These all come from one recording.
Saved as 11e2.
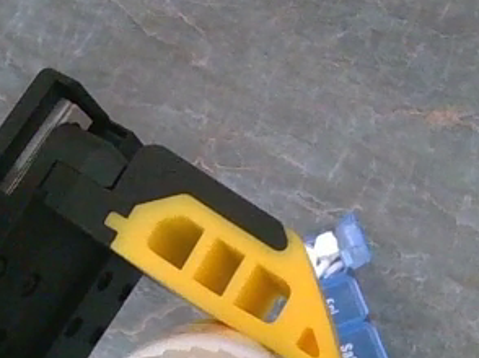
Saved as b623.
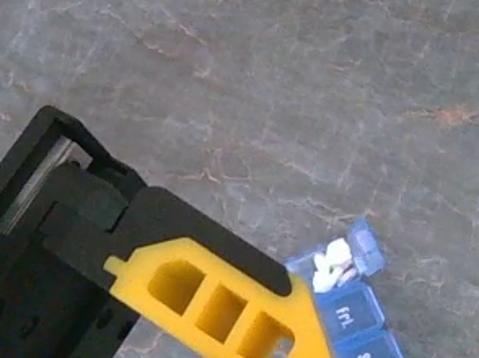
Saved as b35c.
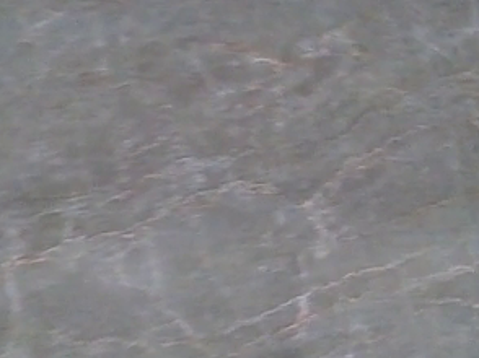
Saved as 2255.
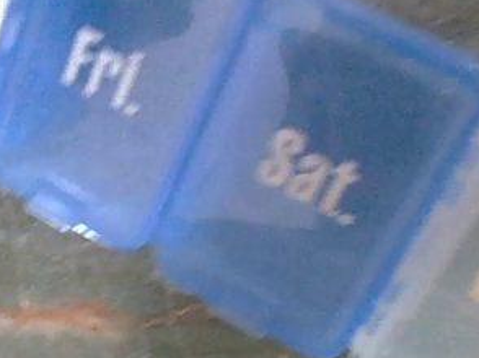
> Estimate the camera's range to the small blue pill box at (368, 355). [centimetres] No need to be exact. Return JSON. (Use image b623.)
{"answer_cm": 35}
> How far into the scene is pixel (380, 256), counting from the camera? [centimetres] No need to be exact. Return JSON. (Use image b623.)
{"answer_cm": 32}
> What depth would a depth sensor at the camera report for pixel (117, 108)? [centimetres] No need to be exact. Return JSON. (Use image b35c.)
{"answer_cm": 32}
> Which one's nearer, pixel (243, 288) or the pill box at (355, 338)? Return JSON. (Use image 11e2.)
{"answer": "pixel (243, 288)"}
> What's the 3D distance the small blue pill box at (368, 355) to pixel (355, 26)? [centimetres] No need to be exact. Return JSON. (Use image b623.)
{"answer_cm": 20}
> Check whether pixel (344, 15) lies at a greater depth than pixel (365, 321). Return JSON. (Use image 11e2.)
{"answer": true}
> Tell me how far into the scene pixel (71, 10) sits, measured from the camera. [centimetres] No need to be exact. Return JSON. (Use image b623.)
{"answer_cm": 47}
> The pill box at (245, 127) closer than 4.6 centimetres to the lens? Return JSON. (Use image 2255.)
{"answer": false}
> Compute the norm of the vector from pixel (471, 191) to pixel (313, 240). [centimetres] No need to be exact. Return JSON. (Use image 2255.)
{"answer_cm": 2}
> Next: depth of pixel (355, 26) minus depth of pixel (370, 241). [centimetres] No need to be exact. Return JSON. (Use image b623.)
{"answer_cm": 8}
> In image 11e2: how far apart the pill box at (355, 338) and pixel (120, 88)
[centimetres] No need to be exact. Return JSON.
{"answer_cm": 23}
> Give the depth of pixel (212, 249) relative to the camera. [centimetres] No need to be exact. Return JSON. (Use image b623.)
{"answer_cm": 14}
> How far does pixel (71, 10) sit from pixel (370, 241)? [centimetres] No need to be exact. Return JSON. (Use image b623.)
{"answer_cm": 28}
